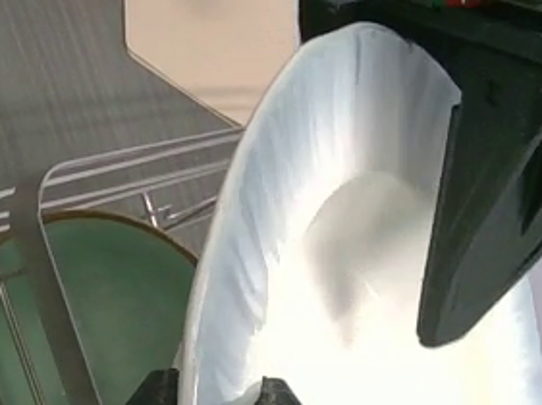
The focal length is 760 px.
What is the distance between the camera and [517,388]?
0.248m

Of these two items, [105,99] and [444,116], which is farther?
[105,99]

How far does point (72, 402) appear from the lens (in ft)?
0.811

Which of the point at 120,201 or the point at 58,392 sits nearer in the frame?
the point at 58,392

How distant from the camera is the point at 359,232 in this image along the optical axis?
0.180 meters

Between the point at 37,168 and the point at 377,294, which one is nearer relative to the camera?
the point at 377,294

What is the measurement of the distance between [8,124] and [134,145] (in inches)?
4.30

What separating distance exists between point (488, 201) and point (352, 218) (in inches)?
1.19

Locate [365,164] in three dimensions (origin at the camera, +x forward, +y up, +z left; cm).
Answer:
(17.5, 0.8, -2.1)

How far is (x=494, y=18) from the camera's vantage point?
0.515 ft

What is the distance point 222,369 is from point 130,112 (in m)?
0.410

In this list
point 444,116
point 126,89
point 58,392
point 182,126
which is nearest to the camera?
point 444,116

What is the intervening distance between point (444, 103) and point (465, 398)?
0.314ft

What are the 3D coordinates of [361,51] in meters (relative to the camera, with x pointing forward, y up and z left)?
(0.166, 0.031, -0.019)

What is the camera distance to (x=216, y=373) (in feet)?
0.354

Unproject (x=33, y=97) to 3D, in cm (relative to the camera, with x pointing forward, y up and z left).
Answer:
(42.3, 5.8, 13.2)

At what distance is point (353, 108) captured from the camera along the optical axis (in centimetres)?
16.6

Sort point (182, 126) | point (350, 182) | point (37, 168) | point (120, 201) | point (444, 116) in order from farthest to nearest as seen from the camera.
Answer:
1. point (182, 126)
2. point (120, 201)
3. point (37, 168)
4. point (444, 116)
5. point (350, 182)

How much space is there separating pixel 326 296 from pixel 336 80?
0.048m

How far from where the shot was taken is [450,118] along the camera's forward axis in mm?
194

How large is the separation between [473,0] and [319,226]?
56 mm

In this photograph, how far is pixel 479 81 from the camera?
0.163 m

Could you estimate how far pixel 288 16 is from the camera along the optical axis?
29.94 inches
